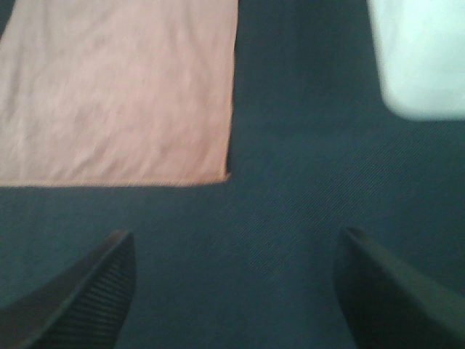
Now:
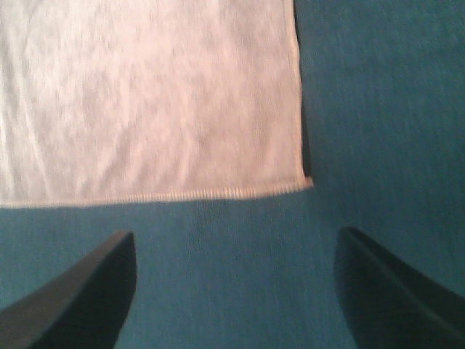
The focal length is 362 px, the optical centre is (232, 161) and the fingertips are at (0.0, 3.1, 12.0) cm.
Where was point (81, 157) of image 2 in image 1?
[61, 153]
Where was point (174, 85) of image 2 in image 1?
[150, 117]
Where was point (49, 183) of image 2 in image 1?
[25, 168]
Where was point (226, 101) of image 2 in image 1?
[183, 130]
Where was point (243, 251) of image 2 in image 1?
[176, 219]
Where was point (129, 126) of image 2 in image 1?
[109, 137]
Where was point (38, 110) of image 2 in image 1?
[33, 118]
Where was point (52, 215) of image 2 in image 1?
[19, 191]
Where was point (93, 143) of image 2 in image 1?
[75, 145]
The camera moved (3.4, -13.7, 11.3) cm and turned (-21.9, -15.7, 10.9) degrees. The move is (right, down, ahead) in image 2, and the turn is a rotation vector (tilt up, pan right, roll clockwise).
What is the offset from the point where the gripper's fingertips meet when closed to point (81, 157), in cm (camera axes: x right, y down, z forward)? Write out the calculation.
Match in image 1: (61, 153)
Lens distortion: small
Corrected for the turn = (61, 153) rotated by (21.9, 15.7, -10.9) degrees = (153, 37)
Parallax in y = 37 - 157 = -120 px
Pixels from centre = 37 - 161 = -124 px
Depth = (focal length * move down - pixels from centre * move ahead) / parallax = (362 * (-13.7) - (-124) * 11.3) / (-120) = (-4959.4 - (-1401.2)) / (-120) = -3558.2 / (-120) = 29.7 cm
Right of the camera = (x - centre x) * depth / focal length = (81 - 232) * 29.7 / 362 = -12.4 cm
Down from the camera = (y - centre y) * depth / focal length = (157 - 161) * 29.7 / 362 = -0.3 cm
Offset = (right, down, depth) - fingertips = (-12.4, -0.3, 29.7) - (0.0, 3.1, 12.0) = (-12.4, -3.4, 17.7) cm
Would closing now pinch that exact spot? no
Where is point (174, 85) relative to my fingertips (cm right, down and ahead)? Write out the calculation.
Match in image 1: (150, 117)
Lens distortion: small
Corrected for the turn = (150, 117) rotated by (21.9, 15.7, -10.9) degrees = (226, -25)
Parallax in y = -25 - 85 = -110 px
Pixels from centre = -25 - 161 = -186 px
Depth = (focal length * move down - pixels from centre * move ahead) / parallax = (362 * (-13.7) - (-186) * 11.3) / (-110) = (-4959.4 - (-2101.8)) / (-110) = -2857.6 / (-110) = 26.0 cm
Right of the camera = (x - centre x) * depth / focal length = (174 - 232) * 26.0 / 362 = -4.2 cm
Down from the camera = (y - centre y) * depth / focal length = (85 - 161) * 26.0 / 362 = -5.5 cm
Offset = (right, down, depth) - fingertips = (-4.2, -5.5, 26.0) - (0.0, 3.1, 12.0) = (-4.2, -8.6, 14.0) cm
Would closing now pinch that exact spot? no
